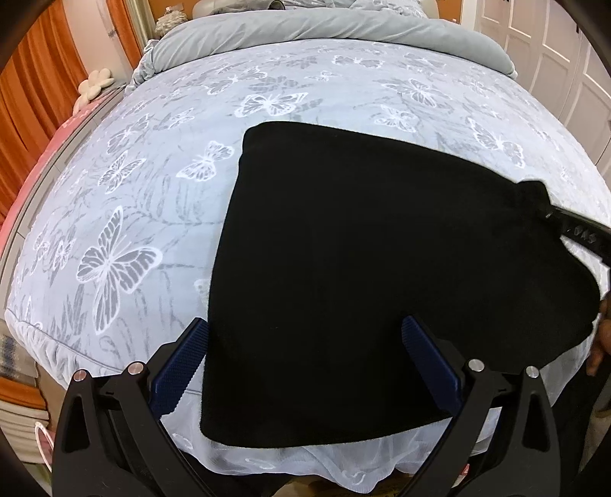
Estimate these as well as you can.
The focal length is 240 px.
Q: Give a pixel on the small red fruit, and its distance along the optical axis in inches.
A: The camera can't see the small red fruit from here.
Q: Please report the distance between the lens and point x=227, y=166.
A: about 9.6 inches
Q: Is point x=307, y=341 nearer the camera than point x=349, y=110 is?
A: yes
